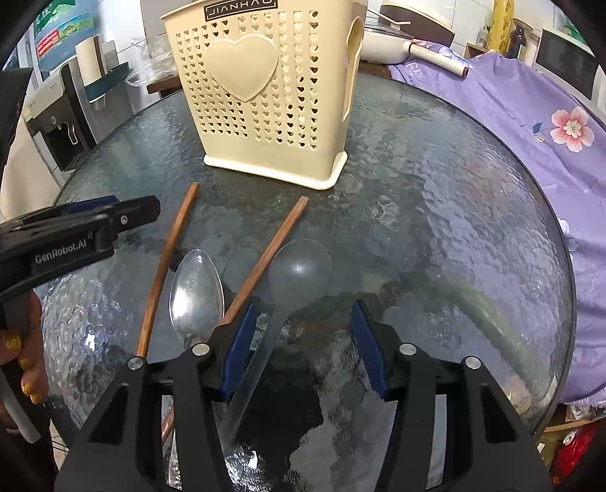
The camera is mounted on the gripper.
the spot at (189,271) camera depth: 5 inches.
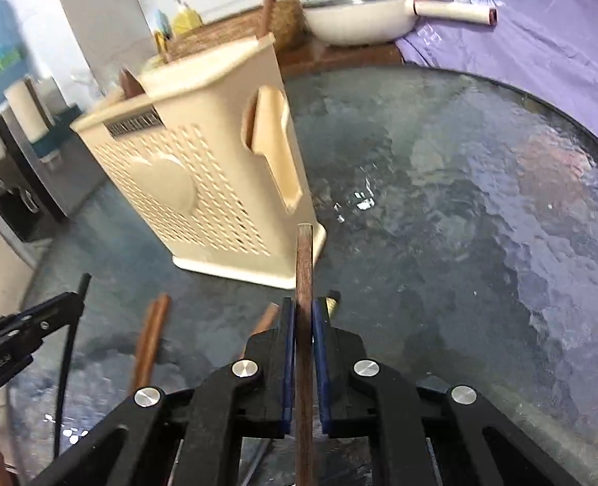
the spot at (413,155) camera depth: 12 inches.
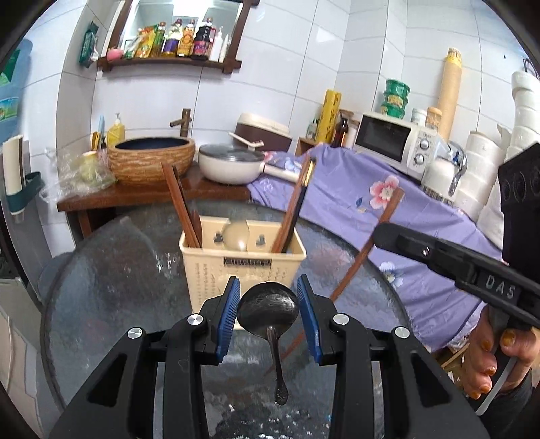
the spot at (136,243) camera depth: 16 inches.
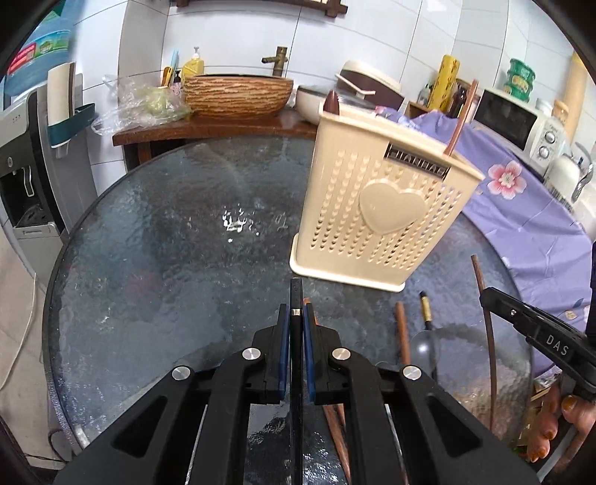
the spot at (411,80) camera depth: 34 inches.
